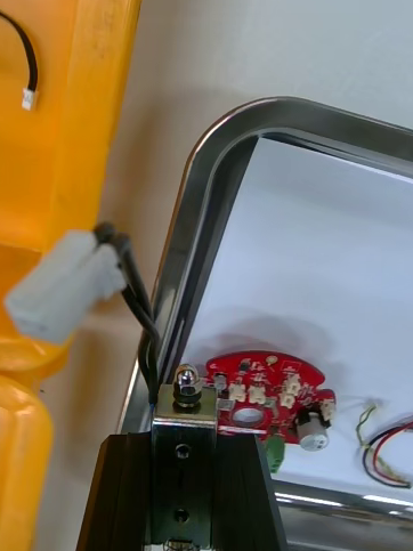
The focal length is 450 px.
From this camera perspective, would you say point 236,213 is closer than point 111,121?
No

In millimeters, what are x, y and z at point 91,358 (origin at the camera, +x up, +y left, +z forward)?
(-47, 65, 255)

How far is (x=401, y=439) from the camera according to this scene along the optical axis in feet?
0.97

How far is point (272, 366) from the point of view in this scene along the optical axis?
244 millimetres

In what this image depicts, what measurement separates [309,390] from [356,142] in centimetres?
13.9

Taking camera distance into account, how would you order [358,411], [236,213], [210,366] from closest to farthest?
1. [236,213]
2. [210,366]
3. [358,411]

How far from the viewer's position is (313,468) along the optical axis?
0.30m

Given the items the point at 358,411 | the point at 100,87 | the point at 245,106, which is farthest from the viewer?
the point at 358,411

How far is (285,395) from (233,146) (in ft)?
0.46

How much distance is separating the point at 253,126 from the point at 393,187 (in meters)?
0.09

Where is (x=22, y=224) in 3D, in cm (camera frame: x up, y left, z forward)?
(2.5, 8.9, 21.2)

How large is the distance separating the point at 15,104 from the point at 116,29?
3.45 inches

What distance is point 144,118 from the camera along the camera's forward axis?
0.644ft

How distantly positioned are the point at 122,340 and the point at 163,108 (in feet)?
0.42

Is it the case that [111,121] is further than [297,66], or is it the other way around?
[297,66]

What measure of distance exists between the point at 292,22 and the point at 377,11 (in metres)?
0.04

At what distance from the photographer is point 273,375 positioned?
24.7 centimetres

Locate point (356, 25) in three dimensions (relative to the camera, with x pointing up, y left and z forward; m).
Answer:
(0.107, -0.065, 0.186)

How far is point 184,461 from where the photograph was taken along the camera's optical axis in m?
0.10

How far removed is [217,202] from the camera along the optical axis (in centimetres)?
20.9

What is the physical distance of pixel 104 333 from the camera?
24.8 cm

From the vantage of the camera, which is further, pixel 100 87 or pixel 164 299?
pixel 164 299

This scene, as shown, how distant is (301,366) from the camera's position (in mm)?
245
